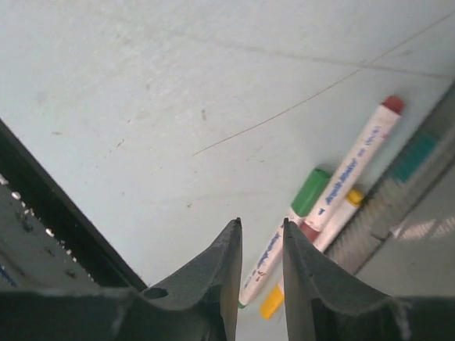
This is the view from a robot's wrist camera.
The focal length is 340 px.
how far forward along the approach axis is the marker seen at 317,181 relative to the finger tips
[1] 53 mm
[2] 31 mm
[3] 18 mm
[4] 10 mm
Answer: [1] 53 mm
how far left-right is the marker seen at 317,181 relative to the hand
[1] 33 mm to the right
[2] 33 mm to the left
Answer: [1] 33 mm to the right
